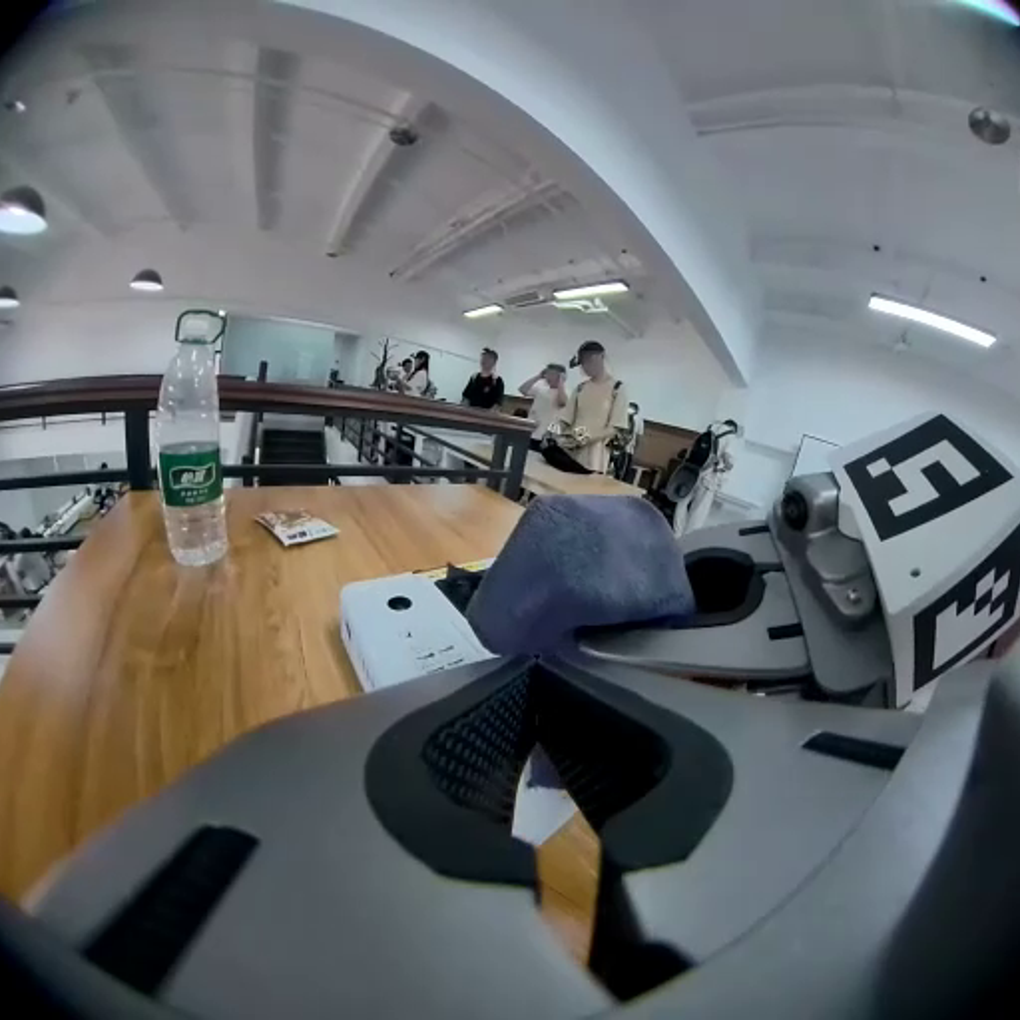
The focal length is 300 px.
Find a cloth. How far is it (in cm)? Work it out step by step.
Location: (580, 560)
Edges: (552, 497), (585, 624)
Size in the image = √((585 - 552)² + (624 - 497)²) = 131 px
True size ≈ 5.3 cm
Distance = focal length × true size / size in the image = 300 × 5.3 / 131 = 12.1 cm
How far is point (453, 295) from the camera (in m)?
5.134
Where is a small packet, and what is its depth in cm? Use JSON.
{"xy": [289, 526], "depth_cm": 42.7}
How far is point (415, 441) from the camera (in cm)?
243.3
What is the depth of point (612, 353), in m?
4.464
